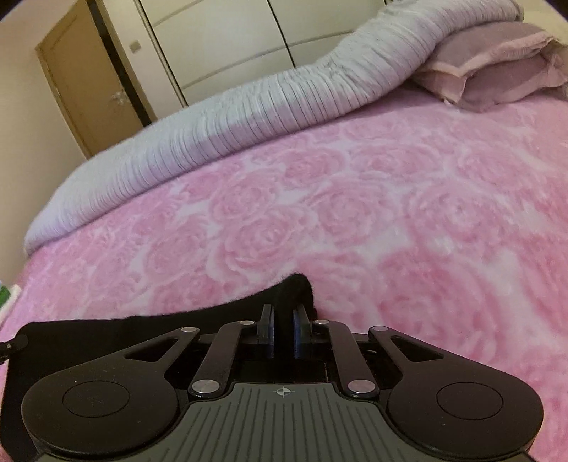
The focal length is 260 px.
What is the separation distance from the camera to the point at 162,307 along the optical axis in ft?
0.881

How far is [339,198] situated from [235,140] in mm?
338

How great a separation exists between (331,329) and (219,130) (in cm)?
53.4

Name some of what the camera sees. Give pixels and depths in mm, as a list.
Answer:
- pink blanket (391, 213): 243 mm

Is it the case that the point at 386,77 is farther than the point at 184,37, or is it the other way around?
the point at 184,37

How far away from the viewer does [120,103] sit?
153.6cm

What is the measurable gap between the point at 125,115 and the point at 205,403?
2227mm

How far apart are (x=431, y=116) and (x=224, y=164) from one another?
15.73 inches

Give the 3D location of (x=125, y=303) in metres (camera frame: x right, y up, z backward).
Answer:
(-0.208, -0.074, -0.302)

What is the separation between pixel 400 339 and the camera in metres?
0.083

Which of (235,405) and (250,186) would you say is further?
(250,186)

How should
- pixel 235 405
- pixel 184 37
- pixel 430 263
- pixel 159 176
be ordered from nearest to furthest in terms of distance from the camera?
pixel 235 405 < pixel 430 263 < pixel 159 176 < pixel 184 37

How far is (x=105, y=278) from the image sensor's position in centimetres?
37.2

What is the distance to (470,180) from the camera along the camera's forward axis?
232 mm

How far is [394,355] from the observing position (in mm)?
70

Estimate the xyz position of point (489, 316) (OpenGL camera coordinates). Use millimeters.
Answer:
(137, -46, -133)

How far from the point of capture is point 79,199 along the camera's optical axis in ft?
2.066

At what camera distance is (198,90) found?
5.507 feet
